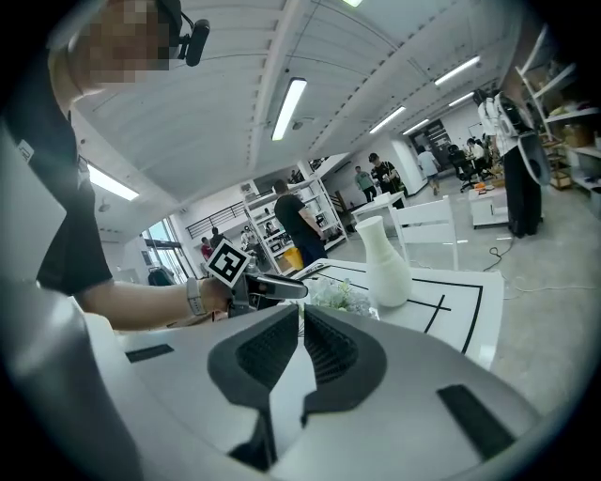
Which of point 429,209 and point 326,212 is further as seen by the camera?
point 326,212

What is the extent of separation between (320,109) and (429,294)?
3.332m

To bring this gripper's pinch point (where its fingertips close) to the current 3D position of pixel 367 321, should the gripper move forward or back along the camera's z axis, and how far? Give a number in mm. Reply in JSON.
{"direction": "back", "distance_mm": 29}

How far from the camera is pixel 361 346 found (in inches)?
2.49

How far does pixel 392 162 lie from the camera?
14.095 ft

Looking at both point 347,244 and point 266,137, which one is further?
point 347,244

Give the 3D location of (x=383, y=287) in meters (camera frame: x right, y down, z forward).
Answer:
(0.169, 0.107, 0.261)

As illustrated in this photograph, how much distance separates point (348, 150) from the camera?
451.2 cm

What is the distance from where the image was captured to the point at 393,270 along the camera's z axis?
251 mm

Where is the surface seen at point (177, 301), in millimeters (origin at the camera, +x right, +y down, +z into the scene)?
(-223, 116, 191)

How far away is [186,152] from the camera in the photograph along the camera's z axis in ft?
5.508

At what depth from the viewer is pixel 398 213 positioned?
31.45 inches

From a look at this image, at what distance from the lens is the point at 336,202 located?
17.634 feet

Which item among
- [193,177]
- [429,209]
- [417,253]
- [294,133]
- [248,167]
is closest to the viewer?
[429,209]

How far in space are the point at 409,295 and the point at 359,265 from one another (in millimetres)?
288

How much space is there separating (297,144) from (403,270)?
3.960 m

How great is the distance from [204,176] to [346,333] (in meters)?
3.529

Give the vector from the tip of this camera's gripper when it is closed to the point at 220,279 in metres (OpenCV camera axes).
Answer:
(-0.130, 0.019, 0.107)

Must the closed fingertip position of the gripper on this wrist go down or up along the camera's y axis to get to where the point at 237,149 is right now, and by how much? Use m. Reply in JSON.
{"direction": "up", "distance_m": 1.755}

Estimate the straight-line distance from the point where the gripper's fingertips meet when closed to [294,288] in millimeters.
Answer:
149

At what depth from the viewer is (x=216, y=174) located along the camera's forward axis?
9.075 feet

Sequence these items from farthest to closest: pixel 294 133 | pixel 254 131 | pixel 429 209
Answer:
1. pixel 294 133
2. pixel 254 131
3. pixel 429 209

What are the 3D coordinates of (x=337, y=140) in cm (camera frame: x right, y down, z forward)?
(109.5, -295.4, 380.5)

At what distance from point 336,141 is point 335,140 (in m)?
0.138

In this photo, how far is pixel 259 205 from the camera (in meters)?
3.208

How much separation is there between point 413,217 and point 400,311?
70.3cm

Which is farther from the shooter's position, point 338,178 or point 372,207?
point 338,178
